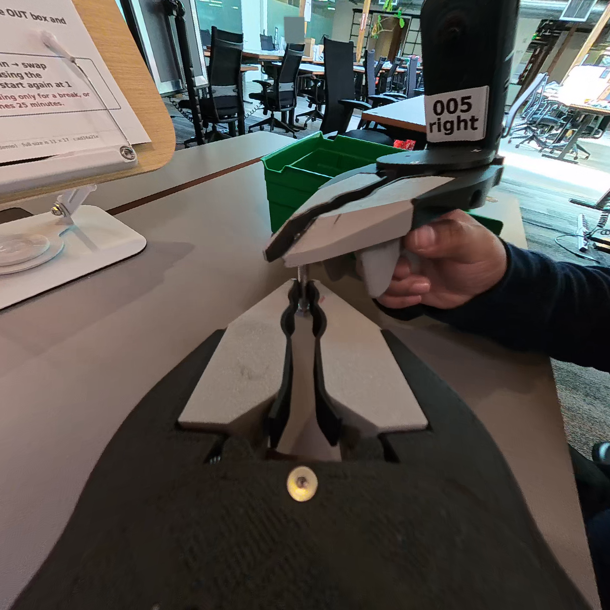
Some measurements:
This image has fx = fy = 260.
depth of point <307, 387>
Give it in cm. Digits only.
21.9
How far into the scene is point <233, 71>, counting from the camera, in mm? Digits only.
2500
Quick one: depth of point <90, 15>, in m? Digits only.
0.228
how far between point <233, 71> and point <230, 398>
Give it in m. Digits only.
3.418
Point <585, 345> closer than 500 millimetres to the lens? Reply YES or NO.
YES.
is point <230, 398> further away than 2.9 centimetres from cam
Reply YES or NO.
YES.
